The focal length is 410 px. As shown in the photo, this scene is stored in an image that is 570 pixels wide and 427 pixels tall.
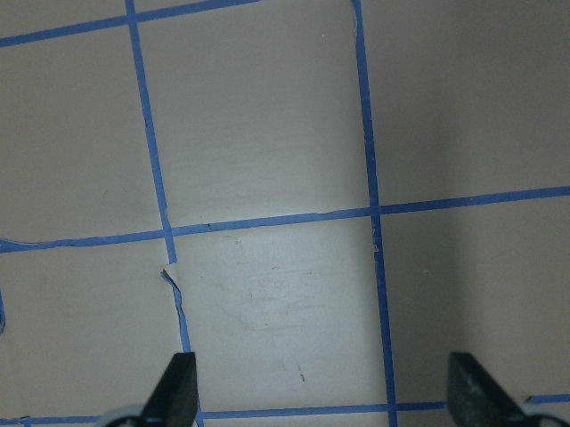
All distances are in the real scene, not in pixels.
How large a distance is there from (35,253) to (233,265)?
0.254m

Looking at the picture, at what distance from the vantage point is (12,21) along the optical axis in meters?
0.468

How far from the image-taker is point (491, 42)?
41.8 centimetres

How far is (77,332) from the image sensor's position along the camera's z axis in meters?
0.526

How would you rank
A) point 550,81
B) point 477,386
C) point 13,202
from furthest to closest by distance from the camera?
point 13,202 > point 550,81 > point 477,386

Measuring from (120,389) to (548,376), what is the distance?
52.2cm

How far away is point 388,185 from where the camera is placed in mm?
453

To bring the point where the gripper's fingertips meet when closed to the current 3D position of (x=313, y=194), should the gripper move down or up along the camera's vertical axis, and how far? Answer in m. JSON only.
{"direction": "up", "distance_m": 0.079}

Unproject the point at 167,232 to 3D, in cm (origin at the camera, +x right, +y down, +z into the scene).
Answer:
(-14.4, 2.4, 49.1)

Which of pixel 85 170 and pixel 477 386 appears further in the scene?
pixel 85 170

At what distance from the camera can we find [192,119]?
0.464 m

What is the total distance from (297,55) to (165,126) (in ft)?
0.553

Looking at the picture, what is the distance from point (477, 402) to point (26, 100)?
1.791ft

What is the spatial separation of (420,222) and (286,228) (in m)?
0.150

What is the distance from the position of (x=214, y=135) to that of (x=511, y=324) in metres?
0.399

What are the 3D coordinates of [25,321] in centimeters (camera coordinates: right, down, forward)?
(-34.2, 14.1, 53.2)

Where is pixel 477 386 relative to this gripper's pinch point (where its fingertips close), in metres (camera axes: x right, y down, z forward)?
(0.045, -0.006, -0.038)

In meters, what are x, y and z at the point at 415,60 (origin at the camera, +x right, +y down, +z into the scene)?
(0.132, -0.159, 0.429)

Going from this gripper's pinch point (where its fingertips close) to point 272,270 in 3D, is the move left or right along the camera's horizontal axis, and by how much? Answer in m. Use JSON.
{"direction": "left", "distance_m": 0.031}

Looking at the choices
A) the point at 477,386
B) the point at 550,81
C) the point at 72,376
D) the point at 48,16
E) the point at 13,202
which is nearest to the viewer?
the point at 477,386

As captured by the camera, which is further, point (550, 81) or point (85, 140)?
point (85, 140)

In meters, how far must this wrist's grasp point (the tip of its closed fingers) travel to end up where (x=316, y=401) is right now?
0.389

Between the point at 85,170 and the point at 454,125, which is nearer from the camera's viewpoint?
the point at 454,125

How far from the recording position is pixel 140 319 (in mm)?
514

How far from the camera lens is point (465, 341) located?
0.474 m

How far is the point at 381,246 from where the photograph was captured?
46.6cm

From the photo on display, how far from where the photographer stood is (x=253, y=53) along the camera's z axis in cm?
44.5
